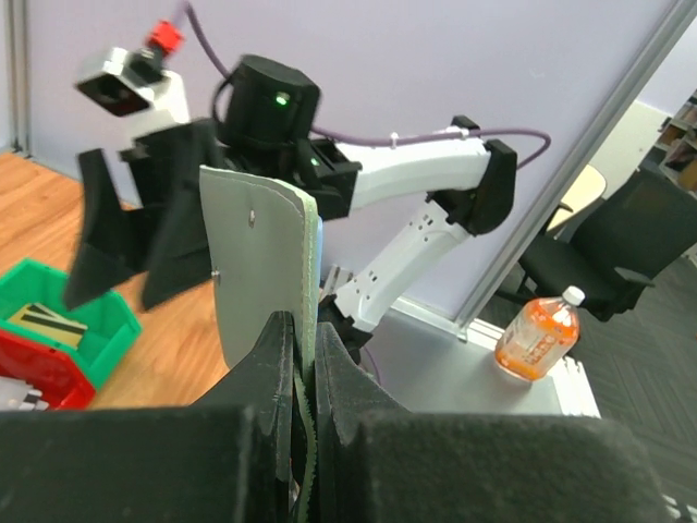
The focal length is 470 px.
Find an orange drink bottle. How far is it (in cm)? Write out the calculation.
Location: (537, 338)
Opposite edges: (505, 372), (581, 291)
Size in the image = sqrt((581 - 505)**2 + (372 - 291)**2) = 111 px
Physical size ~ 20.9 cm
Distance from the camera = focal length * physical size / size in the image = 470 * 20.9 / 111 = 88.5 cm
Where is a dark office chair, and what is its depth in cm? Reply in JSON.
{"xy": [602, 262], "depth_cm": 240.4}
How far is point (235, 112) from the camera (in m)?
0.372
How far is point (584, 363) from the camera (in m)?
2.635
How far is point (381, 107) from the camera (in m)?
0.810
